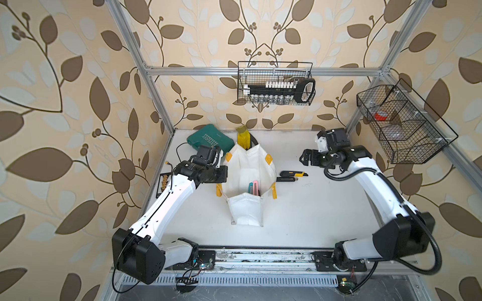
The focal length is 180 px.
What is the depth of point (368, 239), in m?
0.53
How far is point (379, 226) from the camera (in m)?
0.84
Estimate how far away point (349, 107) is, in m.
1.12
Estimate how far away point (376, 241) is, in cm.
47.2
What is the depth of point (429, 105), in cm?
67.4
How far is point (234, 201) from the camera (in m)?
0.71
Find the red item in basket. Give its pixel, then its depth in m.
(377, 117), 0.821 m
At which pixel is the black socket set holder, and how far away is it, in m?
(282, 92), 0.860 m
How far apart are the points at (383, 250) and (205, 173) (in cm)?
51.0
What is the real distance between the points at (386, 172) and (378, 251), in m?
0.61
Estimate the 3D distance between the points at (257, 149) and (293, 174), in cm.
27.5
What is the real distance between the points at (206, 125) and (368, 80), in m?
0.96
